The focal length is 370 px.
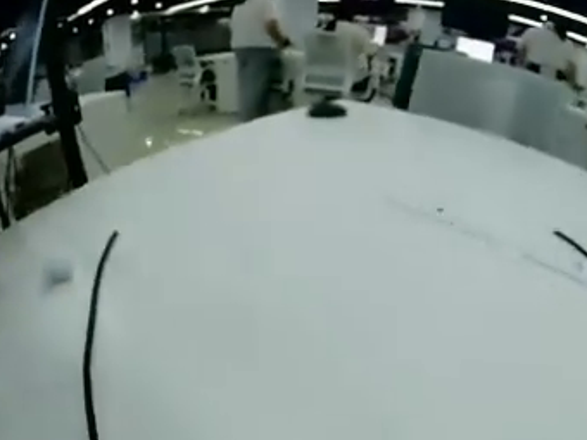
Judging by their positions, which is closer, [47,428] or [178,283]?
[47,428]

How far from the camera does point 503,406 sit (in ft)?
0.661

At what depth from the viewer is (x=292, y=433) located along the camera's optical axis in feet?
0.635

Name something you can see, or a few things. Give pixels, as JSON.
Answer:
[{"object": "cable", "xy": [87, 382]}]

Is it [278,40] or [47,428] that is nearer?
[47,428]

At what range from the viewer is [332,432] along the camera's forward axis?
194mm

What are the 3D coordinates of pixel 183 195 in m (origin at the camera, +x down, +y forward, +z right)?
(-0.037, 0.499, -0.153)

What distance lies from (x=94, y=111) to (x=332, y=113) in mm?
1401

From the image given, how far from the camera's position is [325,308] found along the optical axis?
0.296 metres

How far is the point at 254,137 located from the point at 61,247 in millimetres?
456

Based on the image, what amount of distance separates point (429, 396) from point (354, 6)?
417.1 centimetres

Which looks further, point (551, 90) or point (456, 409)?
point (551, 90)

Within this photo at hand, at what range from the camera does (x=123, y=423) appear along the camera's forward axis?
0.194 meters

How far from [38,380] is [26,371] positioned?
20 millimetres

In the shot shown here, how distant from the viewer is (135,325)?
277 millimetres

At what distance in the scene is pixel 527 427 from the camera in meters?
0.183

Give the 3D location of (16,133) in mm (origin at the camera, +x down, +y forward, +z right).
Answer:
(-158, 438, -421)

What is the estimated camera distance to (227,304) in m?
0.301
